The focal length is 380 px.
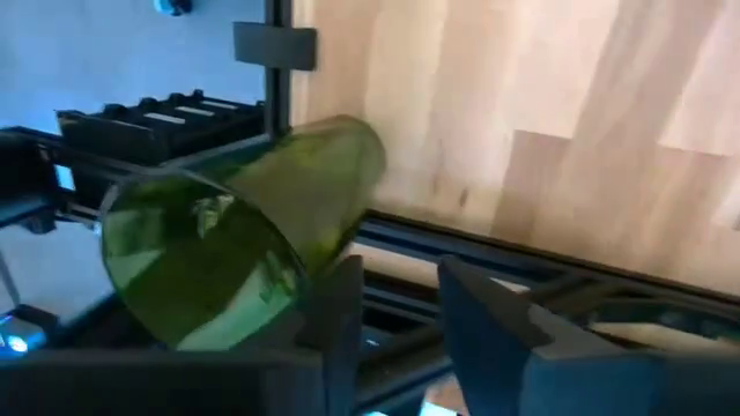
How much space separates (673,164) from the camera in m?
0.214

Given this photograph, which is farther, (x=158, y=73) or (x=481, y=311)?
(x=158, y=73)

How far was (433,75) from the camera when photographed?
233mm

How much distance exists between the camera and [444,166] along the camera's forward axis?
25.5 centimetres

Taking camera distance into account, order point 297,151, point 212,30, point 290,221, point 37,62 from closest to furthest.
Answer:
1. point 290,221
2. point 297,151
3. point 212,30
4. point 37,62

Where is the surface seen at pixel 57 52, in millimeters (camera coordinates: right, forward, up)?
(-1147, 1375, 581)

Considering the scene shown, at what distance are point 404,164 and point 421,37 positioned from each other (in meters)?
0.082

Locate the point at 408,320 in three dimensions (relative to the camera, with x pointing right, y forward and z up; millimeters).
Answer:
(34, 307, -91)

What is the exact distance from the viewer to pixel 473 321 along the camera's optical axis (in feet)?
0.260

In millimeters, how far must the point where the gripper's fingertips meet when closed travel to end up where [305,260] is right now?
34

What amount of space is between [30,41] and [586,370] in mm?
1965

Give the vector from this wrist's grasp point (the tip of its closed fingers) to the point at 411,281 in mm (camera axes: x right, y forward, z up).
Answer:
(24, 190, -39)

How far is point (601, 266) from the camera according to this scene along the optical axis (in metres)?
0.248

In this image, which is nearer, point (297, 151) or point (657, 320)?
point (297, 151)

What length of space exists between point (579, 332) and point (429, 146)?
20.0 cm

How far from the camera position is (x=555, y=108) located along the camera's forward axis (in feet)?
0.725

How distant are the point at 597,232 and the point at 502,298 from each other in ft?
0.684

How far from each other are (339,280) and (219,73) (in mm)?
1318

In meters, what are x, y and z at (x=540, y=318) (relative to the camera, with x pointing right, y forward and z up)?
(0.031, 0.067, -0.020)

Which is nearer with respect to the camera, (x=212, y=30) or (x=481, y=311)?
(x=481, y=311)

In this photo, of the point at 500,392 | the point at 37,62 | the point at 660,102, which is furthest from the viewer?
the point at 37,62

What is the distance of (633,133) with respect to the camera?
21.5cm

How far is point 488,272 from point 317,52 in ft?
0.616

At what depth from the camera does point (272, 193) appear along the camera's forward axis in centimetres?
12.5

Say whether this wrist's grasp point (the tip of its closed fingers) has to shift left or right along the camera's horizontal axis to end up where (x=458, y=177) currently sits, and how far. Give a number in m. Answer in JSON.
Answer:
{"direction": "right", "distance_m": 0.051}

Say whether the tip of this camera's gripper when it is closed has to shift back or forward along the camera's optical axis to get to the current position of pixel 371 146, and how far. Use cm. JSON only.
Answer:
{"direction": "forward", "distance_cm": 13.5}

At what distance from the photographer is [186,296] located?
0.524ft
